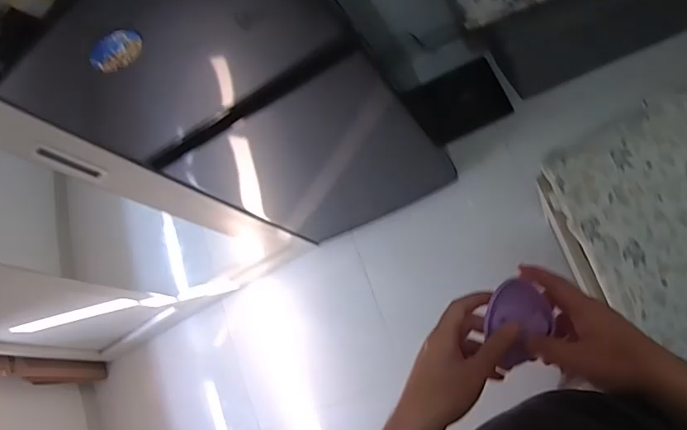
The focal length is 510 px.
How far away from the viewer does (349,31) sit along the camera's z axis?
2.982 ft

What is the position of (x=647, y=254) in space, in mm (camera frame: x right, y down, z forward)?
(535, 63, 783)

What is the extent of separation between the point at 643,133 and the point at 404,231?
90.1 cm

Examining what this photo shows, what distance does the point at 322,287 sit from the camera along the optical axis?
5.475 ft

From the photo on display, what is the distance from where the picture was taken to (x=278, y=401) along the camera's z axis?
5.400 ft

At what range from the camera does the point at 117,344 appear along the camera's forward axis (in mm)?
1799

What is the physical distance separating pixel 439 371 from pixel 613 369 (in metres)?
0.153

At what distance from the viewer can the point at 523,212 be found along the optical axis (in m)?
1.506

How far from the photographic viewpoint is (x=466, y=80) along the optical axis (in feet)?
5.196

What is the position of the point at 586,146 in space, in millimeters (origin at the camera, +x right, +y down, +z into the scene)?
(468, -143, 906)

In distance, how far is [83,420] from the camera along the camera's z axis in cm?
191.2

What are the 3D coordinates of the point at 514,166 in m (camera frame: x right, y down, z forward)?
(0.537, -0.159, 1.545)

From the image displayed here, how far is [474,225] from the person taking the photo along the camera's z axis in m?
1.558

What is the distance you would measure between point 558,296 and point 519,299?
39mm

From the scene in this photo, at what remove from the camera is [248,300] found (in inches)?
70.27
